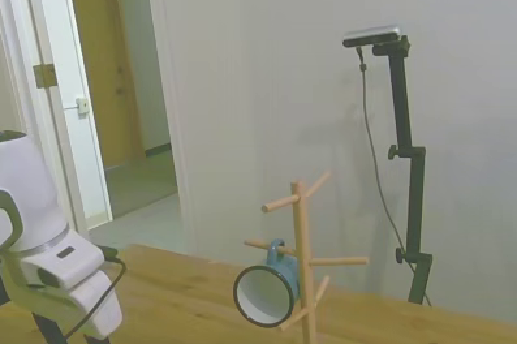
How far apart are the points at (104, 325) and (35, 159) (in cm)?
20.9
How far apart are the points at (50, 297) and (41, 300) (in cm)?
2.7
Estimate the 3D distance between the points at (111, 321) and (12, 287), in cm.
17.9
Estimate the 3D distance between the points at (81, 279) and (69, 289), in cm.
1.8
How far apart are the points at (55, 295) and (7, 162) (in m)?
0.18
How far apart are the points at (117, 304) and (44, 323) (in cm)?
15.3
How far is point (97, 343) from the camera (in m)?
0.65
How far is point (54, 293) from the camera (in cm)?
64.0
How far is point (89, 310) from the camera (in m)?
0.59
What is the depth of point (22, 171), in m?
0.57
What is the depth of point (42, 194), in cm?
58.9
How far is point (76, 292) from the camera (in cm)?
58.7
